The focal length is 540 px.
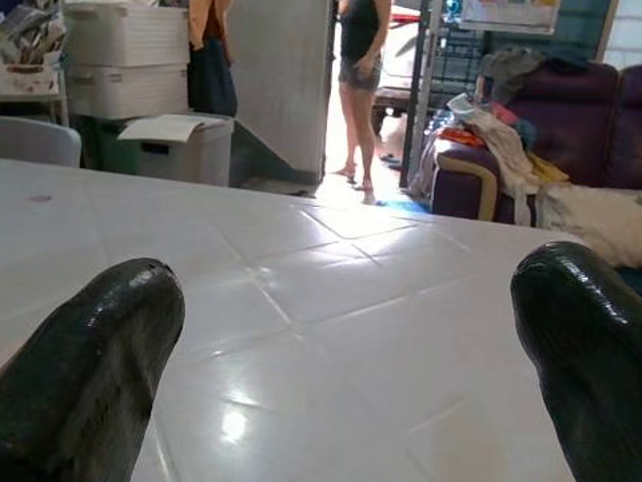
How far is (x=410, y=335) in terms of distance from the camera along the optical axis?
0.36 metres

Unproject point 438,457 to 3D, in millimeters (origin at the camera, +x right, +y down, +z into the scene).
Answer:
(56, 103, 257)

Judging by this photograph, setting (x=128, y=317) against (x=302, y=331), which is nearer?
(x=128, y=317)

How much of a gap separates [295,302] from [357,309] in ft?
0.15

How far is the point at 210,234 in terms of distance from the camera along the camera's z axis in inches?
20.02

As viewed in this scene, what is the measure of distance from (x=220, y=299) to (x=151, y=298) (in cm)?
30.5

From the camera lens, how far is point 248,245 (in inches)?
19.34

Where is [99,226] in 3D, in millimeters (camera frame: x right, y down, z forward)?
(-210, -14, 507)

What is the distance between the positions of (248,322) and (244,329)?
1.0 cm

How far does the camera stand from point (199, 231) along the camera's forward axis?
1.687 ft

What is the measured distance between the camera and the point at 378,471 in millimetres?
245

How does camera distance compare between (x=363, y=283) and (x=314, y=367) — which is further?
(x=363, y=283)

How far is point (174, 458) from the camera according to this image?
24.0cm

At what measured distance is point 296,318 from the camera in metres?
0.37

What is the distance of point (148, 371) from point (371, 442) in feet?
0.65

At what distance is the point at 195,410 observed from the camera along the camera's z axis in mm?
273

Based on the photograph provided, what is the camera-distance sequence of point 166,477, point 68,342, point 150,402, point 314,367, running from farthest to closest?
point 314,367 > point 166,477 > point 150,402 > point 68,342

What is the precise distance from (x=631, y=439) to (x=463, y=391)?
249mm

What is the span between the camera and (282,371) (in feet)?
1.02

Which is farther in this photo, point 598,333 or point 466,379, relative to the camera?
point 466,379

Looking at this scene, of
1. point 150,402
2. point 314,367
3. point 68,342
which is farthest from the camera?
point 314,367

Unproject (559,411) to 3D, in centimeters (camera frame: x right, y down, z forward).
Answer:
(3.9, 2.8, 8.8)
